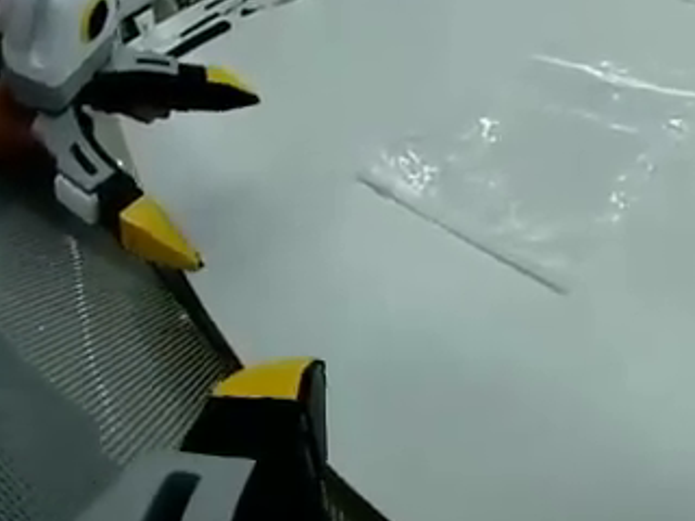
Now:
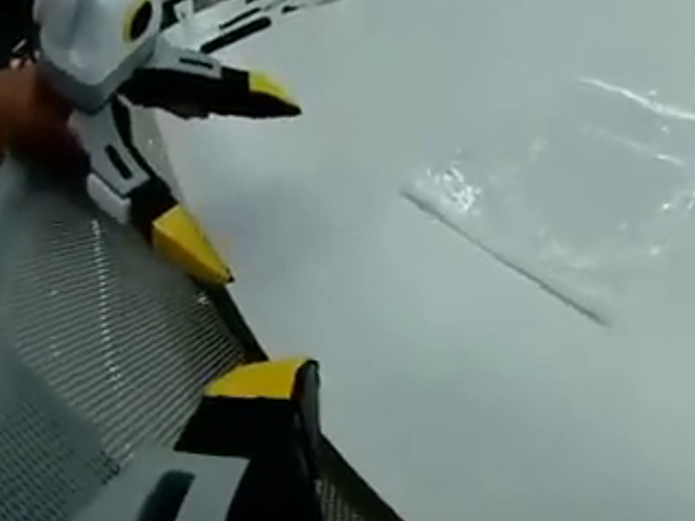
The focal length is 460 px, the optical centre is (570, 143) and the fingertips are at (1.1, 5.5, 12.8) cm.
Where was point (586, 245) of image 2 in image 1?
[545, 218]
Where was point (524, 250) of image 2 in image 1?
[481, 226]
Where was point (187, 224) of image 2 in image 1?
[155, 212]
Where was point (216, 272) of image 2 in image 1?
[185, 257]
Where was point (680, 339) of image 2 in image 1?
[644, 306]
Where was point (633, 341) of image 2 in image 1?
[594, 310]
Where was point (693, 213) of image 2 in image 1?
[651, 181]
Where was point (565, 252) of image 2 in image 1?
[523, 226]
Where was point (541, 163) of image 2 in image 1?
[498, 141]
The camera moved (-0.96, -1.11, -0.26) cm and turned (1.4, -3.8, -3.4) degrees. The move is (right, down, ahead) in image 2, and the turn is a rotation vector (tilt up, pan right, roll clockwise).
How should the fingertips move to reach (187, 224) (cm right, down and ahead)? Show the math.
Same point in image 1: (155, 212)
Lens distortion: too large to triangulate
Estimated depth ≈ 16.7 cm
Right of the camera ≈ -19.0 cm
Down from the camera ≈ 4.0 cm
From the fingertips = (right, down, depth) - fingertips = (-19.0, 4.0, 16.7) - (1.1, 5.5, 12.8) = (-20.1, -1.5, 3.9) cm
Between the fingers? no
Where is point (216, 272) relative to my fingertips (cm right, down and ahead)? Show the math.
Same point in image 1: (185, 257)
Lens distortion: too large to triangulate
Estimated depth ≈ 17.0 cm
Right of the camera ≈ -17.4 cm
Down from the camera ≈ 6.3 cm
From the fingertips = (right, down, depth) - fingertips = (-17.4, 6.3, 17.0) - (1.1, 5.5, 12.8) = (-18.5, 0.8, 4.2) cm
Between the fingers? no
